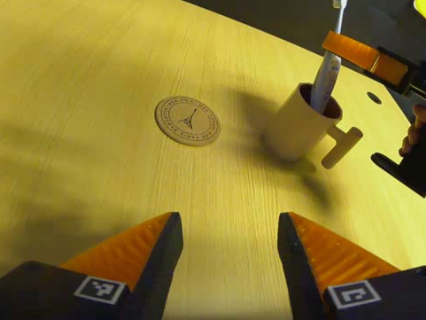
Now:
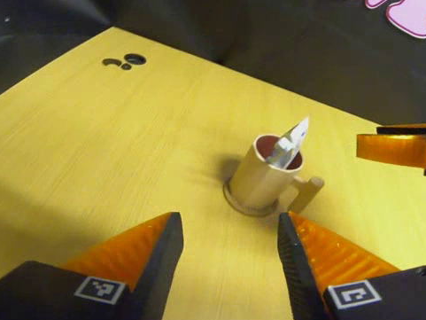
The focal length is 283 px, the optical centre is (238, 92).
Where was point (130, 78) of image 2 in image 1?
[63, 4]
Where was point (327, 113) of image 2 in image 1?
[277, 45]
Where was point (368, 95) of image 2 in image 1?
[321, 26]
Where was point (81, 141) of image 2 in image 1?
[6, 65]
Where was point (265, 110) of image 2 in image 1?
[209, 38]
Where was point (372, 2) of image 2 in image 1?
out of view
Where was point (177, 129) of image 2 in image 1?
[110, 52]
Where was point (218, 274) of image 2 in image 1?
[149, 209]
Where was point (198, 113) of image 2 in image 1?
[135, 37]
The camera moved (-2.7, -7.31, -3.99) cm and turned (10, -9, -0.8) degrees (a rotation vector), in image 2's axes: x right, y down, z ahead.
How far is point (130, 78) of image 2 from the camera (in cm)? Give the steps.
Same point in image 1: (63, 4)
Lens distortion: too large to triangulate
Depth ≈ 55.3 cm
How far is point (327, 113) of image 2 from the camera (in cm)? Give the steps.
Same point in image 1: (277, 45)
Lens distortion: too large to triangulate
Depth ≈ 74.6 cm
